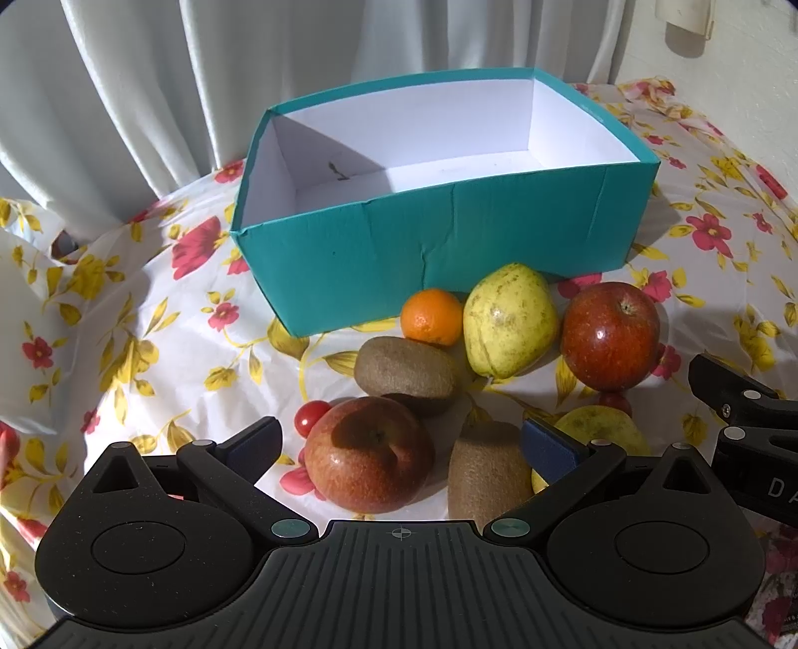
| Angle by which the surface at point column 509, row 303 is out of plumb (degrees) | 67 |
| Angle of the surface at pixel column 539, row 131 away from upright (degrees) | 1 |
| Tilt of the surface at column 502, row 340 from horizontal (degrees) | 49 |
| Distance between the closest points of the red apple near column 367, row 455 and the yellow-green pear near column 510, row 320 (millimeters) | 51 |
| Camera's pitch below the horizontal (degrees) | 55 |
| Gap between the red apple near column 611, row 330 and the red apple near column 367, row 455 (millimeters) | 98 |
